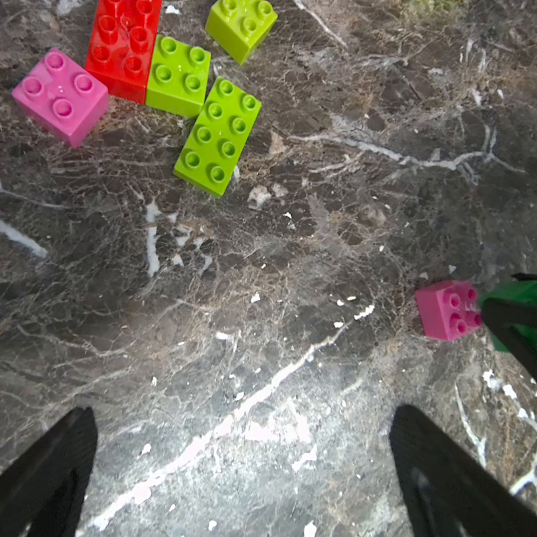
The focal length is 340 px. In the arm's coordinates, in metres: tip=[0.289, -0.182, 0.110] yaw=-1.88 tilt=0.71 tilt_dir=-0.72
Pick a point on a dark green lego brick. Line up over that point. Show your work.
Dark green lego brick: pixel (526, 292)
Going straight down, the gripper lands at: (181, 359)
Error right in the picture: about 0.191 m
Error up in the picture: about 0.033 m
Picture right, in the arm's axes = (cos(yaw), sin(yaw)) = (cos(-1.88), sin(-1.88)) = (-0.304, -0.953)
Picture up, in the arm's axes = (-sin(yaw), cos(yaw)) = (0.953, -0.304)
Move = error right * picture right + error up * picture up = 0.191 * (-0.304, -0.953) + 0.033 * (0.953, -0.304) = (-0.027, -0.192) m
New position = tip + move = (0.289, -0.182) + (-0.027, -0.192) = (0.262, -0.374) m
Distance to move = sqrt((-0.027)^2 + (-0.192)^2) = 0.194 m
Lined up before moving (within 0.02 m)? 0.194 >= 0.02, so no
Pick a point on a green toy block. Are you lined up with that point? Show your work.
Green toy block: pixel (211, 154)
Going straight down, the gripper lands at: (181, 359)
Error right in the picture: about 0.012 m
Error up in the picture: about 0.109 m
Picture right, in the arm's axes = (cos(yaw), sin(yaw)) = (cos(-1.88), sin(-1.88)) = (-0.304, -0.953)
Picture up, in the arm's axes = (-sin(yaw), cos(yaw)) = (0.953, -0.304)
Move = error right * picture right + error up * picture up = 0.012 * (-0.304, -0.953) + 0.109 * (0.953, -0.304) = (0.100, -0.045) m
New position = tip + move = (0.289, -0.182) + (0.100, -0.045) = (0.389, -0.227) m
Distance to move = sqrt(0.100^2 + (-0.045)^2) = 0.110 m
Lined up (within 0.02 m)? 0.110 >= 0.02, so no
